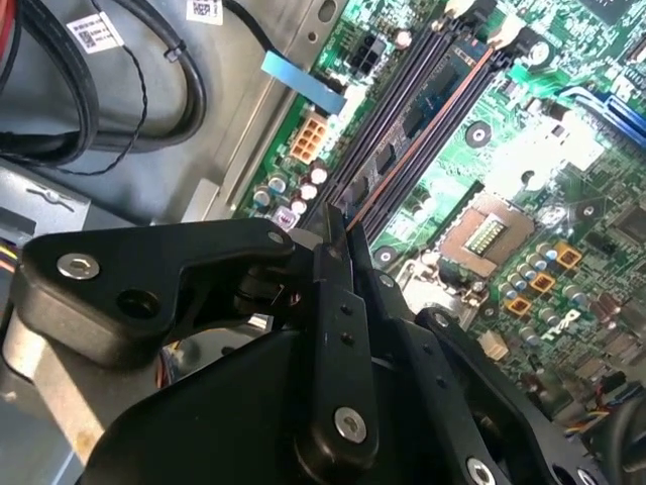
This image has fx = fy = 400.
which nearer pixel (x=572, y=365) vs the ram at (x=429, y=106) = ram at (x=429, y=106)
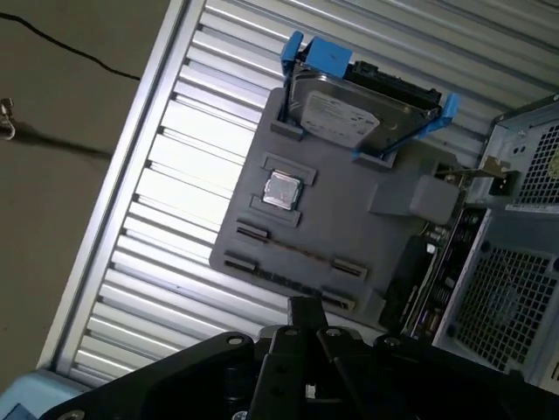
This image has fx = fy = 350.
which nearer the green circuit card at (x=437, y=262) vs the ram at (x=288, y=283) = green circuit card
